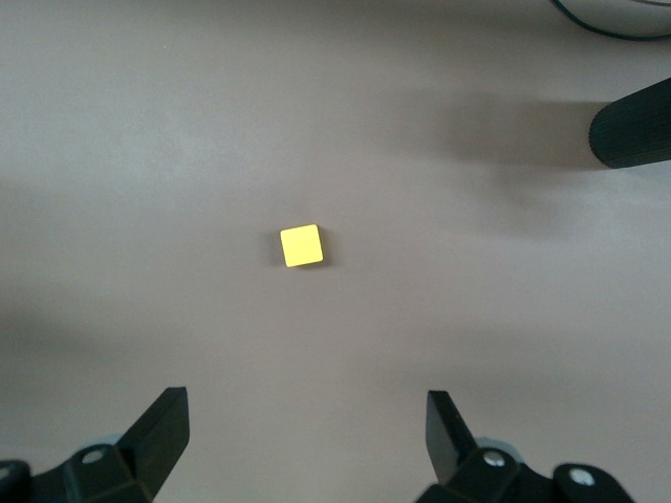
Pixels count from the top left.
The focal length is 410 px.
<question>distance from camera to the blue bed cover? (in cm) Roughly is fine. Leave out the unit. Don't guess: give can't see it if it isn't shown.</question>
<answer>can't see it</answer>
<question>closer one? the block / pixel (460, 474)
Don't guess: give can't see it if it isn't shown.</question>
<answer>pixel (460, 474)</answer>
